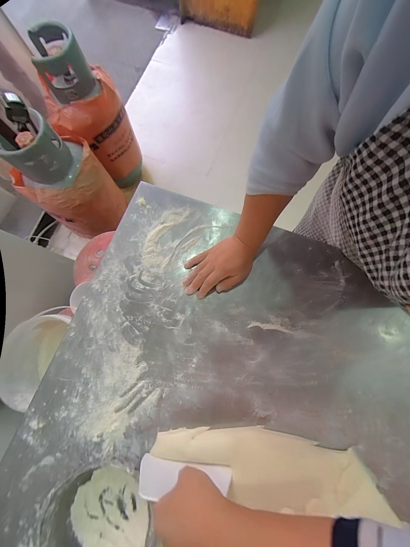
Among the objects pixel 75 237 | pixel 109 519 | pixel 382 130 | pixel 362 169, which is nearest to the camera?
pixel 382 130

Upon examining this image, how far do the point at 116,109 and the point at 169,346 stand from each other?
3.514 feet

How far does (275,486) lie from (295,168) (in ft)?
1.593

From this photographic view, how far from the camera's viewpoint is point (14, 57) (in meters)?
1.157

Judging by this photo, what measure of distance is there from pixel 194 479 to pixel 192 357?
17.2 centimetres

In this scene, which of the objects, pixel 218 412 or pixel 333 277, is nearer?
pixel 218 412

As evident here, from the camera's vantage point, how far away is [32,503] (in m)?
0.373

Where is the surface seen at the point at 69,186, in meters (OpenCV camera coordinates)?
(-0.521, -0.334, 0.802)

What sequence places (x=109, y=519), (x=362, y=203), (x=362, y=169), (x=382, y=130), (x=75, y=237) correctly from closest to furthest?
1. (x=382, y=130)
2. (x=362, y=169)
3. (x=362, y=203)
4. (x=109, y=519)
5. (x=75, y=237)

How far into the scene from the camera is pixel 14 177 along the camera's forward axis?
0.781m

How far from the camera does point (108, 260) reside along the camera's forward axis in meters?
0.459

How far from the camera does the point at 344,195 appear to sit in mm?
245

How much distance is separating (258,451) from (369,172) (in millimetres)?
438

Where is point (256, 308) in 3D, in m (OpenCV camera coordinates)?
(0.105, 0.071, 0.428)

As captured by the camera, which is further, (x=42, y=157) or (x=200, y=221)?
(x=42, y=157)

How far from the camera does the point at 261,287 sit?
17.35 inches

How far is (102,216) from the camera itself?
0.982m

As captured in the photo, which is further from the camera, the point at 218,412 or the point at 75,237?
the point at 75,237

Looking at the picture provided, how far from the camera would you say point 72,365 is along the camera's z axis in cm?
41.2

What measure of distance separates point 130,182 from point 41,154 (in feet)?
1.986

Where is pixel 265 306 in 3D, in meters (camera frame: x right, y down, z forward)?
(0.124, 0.068, 0.428)

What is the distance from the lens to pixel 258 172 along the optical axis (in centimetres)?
31.4

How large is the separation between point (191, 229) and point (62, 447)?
1.596 feet
